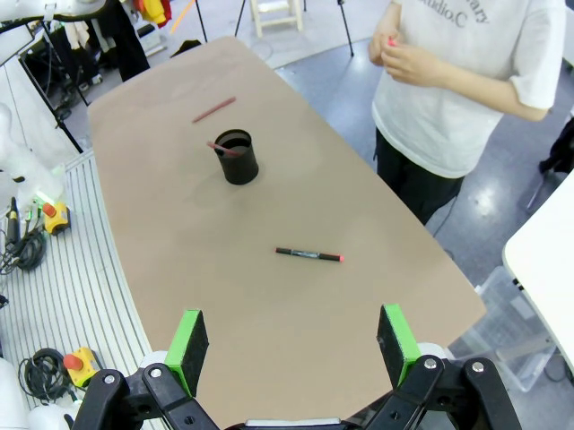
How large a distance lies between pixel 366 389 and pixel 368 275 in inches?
8.46

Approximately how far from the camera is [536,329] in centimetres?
122.1

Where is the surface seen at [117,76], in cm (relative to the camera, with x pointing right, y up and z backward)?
(-164.2, 141.0, -262.1)

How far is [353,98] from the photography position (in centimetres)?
216.5

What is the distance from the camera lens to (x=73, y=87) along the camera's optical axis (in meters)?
2.650

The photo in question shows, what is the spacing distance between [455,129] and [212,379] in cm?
74.6

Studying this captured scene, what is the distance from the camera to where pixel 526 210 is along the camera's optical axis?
1.631 meters

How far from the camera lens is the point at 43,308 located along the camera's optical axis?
29.78 inches

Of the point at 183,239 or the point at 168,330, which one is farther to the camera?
the point at 183,239

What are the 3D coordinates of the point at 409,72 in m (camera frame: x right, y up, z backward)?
(0.230, 0.283, -0.538)

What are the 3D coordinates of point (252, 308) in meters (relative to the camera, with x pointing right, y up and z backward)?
(-0.065, -0.162, -0.594)

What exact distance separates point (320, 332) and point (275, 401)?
14.9cm

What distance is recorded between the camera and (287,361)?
540 millimetres

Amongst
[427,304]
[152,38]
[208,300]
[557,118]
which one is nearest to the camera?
[427,304]

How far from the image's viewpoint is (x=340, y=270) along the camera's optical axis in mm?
616

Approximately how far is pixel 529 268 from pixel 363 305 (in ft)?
1.293

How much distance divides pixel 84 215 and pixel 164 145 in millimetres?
382

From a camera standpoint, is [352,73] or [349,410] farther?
[352,73]

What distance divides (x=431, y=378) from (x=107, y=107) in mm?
1173

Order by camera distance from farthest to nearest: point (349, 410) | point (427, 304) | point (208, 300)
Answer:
point (208, 300) → point (427, 304) → point (349, 410)

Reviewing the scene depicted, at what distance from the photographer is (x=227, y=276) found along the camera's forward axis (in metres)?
0.629

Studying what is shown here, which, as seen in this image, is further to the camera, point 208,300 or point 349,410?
point 208,300

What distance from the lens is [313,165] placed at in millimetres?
740
